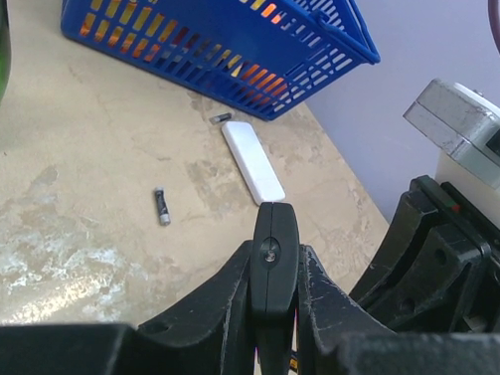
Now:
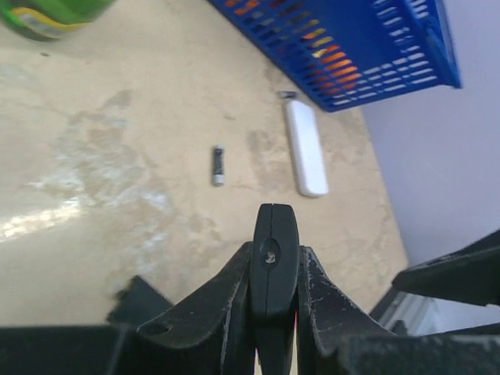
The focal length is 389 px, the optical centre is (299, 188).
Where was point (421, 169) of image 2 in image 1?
[381, 145]
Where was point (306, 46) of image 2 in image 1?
[222, 69]
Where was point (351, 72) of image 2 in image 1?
[273, 79]
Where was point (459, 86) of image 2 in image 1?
[376, 60]
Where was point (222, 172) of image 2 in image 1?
[167, 211]
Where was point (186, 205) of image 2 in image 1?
[137, 252]
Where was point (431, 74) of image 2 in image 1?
[346, 58]
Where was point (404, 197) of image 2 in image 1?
[374, 176]
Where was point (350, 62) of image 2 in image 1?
[267, 71]
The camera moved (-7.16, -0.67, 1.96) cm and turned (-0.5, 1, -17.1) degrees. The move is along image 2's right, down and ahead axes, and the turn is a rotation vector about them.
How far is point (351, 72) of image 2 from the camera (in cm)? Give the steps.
Match in image 1: (273, 79)
Lens distortion: small
Without the rotation = (273, 79) rotated by (0.5, -1, 17.1) degrees = (300, 71)
Parallax in x = 300 − 351 = -51 px
Pixels from centre = 300 − 299 = 1 px
Depth = (focal length × move right − pixels from centre × move ahead) / parallax = (389 × (-7.16) − 1 × 1.96) / (-51) = (-2785.24 − 1.96) / (-51) = -2787.2 / (-51) = 54.7 cm
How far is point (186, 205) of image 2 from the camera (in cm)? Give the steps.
Match in image 1: (137, 252)
Lens distortion: small
Without the rotation = (137, 252) rotated by (0.5, -1, 17.1) degrees = (118, 197)
Parallax in x = 118 − 186 = -68 px
Pixels from centre = 118 − 299 = -181 px
Depth = (focal length × move right − pixels from centre × move ahead) / parallax = (389 × (-7.16) − (-181) × 1.96) / (-68) = (-2785.24 − (-354.76)) / (-68) = -2430.48 / (-68) = 35.7 cm
